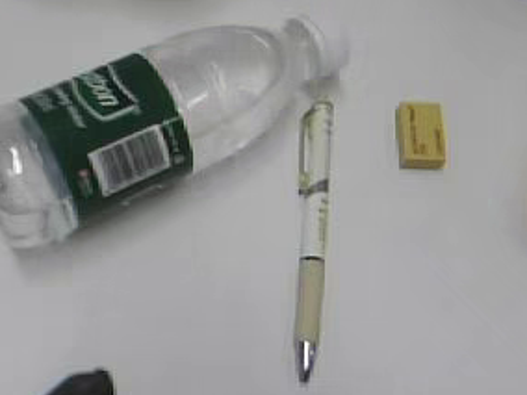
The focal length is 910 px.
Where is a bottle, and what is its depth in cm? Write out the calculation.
Pixel: (73, 152)
Edge pixels: (132, 55), (191, 173)
Span in pixels = √((191 - 132)² + (173 - 55)²) = 132 px
True span ≈ 5.5 cm
Distance from the camera = focal length · true span / span in pixels = 910 · 5.5 / 132 = 37.9 cm
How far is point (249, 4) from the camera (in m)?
0.47
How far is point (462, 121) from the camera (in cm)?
46.3
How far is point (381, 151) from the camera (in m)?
0.45
